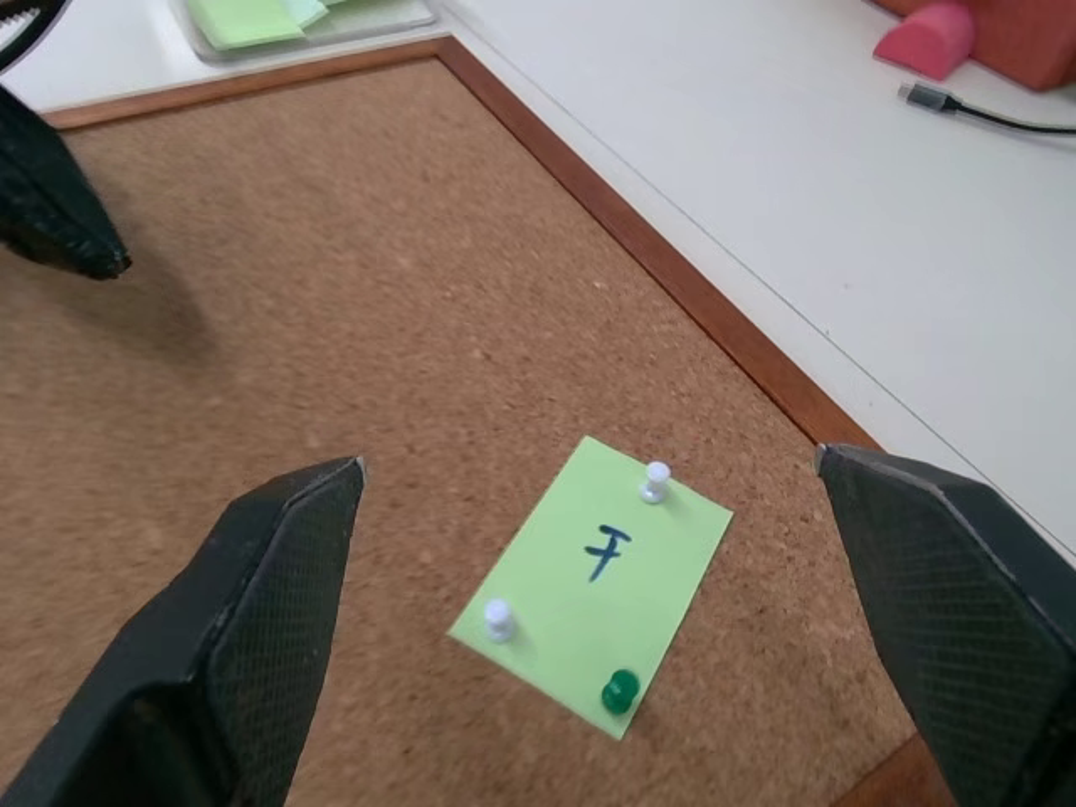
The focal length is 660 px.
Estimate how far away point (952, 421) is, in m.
0.240
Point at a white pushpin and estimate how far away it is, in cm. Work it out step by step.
Pixel: (656, 488)
Opposite edges: (650, 503), (661, 463)
Size in pixels = sqrt((661 - 650)**2 + (503 - 463)**2) = 41 px
Real size ~ 1.3 cm
Depth = focal length * real size / size in pixels = 660 * 1.3 / 41 = 20.9 cm
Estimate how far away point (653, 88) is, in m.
0.365
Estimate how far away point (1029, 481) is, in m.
0.228
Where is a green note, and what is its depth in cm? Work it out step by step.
Pixel: (584, 629)
Opposite edges: (534, 684), (643, 503)
Size in pixels = sqrt((643 - 534)**2 + (684 - 503)**2) = 211 px
Real size ~ 6.1 cm
Depth = focal length * real size / size in pixels = 660 * 6.1 / 211 = 19.1 cm
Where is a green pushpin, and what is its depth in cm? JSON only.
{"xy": [622, 688], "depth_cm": 16.0}
